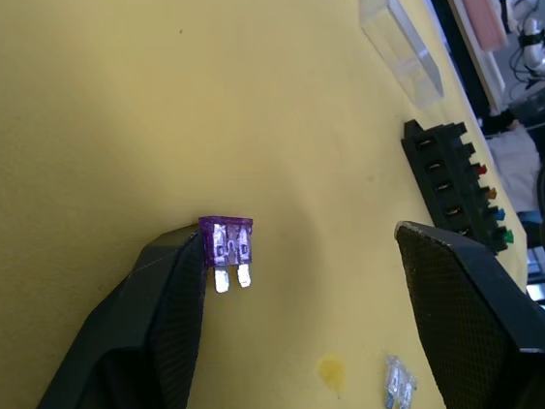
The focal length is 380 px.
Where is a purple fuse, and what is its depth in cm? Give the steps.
Location: (225, 241)
Opposite edges: (225, 216), (225, 291)
Size in pixels = 291 - 216 = 75 px
Actual size ≈ 1.9 cm
Distance = focal length * actual size / size in pixels = 380 * 1.9 / 75 = 9.6 cm
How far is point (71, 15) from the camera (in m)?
0.087
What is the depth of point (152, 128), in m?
0.095
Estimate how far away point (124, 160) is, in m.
0.087
